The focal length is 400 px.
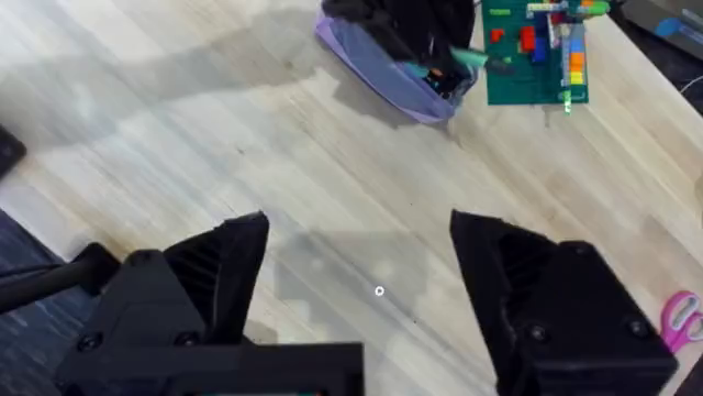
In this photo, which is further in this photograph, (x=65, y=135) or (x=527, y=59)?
(x=527, y=59)

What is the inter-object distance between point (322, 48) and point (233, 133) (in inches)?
6.47

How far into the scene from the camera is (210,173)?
1.684 ft

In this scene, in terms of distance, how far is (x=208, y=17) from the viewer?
51.8cm

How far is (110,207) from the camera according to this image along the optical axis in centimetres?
49.3

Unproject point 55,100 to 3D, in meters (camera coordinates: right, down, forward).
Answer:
(-0.366, -0.111, 0.487)

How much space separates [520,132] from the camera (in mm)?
582

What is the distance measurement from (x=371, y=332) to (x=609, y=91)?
0.50 meters

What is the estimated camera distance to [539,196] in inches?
23.01

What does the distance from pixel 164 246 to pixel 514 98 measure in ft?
1.70

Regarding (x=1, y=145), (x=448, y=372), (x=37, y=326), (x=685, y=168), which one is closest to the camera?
(x=1, y=145)

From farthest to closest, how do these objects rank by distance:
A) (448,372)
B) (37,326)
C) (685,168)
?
(37,326) → (685,168) → (448,372)

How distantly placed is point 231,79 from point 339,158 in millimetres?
174

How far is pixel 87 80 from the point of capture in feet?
1.62

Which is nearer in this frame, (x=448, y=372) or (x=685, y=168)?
(x=448, y=372)

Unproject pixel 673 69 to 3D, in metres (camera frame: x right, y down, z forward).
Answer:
(1.273, -0.491, 1.607)

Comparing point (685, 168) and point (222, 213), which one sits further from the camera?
point (685, 168)

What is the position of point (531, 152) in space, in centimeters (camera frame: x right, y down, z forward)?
(25.4, -5.8, 58.4)

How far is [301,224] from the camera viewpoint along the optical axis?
0.53m

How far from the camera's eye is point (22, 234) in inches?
47.88

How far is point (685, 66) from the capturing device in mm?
1615

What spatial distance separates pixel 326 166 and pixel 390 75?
0.14 m

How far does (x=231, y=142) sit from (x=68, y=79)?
0.675 feet
